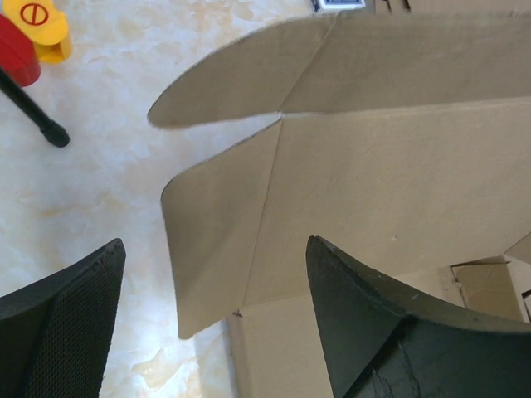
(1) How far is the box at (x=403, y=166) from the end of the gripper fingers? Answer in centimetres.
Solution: Something like 11.3 centimetres.
